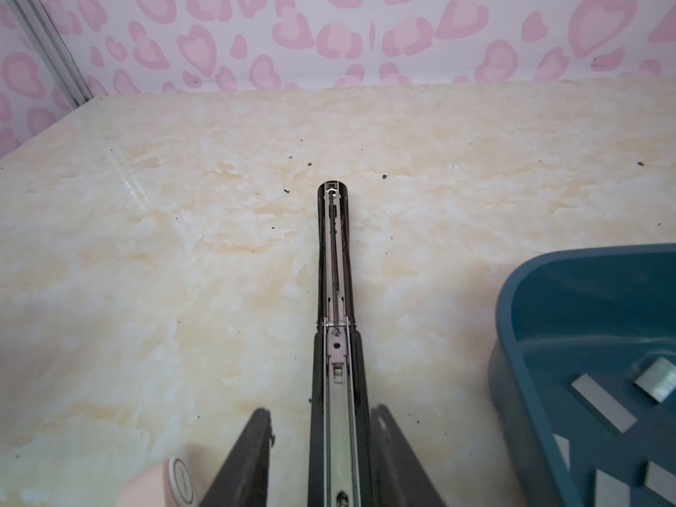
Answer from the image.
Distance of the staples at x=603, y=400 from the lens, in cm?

Depth: 17.9 centimetres.

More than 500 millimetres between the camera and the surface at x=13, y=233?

No

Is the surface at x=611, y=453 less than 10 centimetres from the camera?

No

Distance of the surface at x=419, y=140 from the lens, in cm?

About 38.1 centimetres from the camera.

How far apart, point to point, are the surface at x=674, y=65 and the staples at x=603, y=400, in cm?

Close to 54.1 centimetres.

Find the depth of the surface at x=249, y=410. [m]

I'd estimate 0.191 metres.

